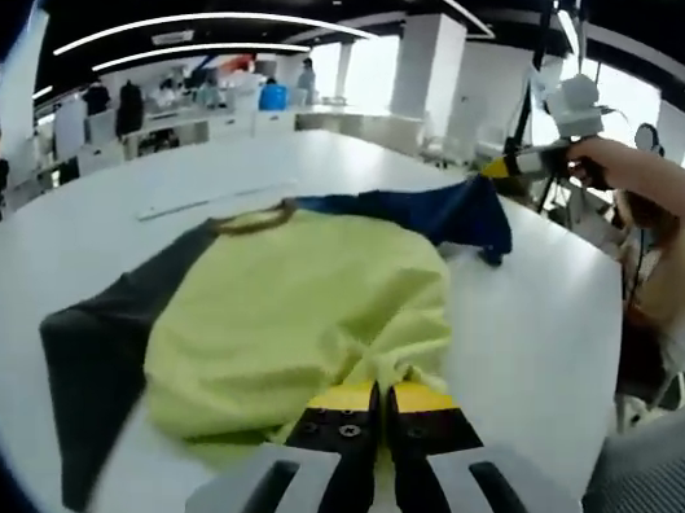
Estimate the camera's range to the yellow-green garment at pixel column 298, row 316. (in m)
around 0.213 meters
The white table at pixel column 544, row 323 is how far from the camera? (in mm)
around 223 millimeters
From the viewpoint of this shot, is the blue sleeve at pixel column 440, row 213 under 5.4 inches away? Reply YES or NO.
NO
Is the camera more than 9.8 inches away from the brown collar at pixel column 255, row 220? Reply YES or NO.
YES
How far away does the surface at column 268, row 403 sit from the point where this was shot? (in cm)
around 13.9 centimeters
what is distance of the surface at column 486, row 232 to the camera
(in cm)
around 31.7 centimeters
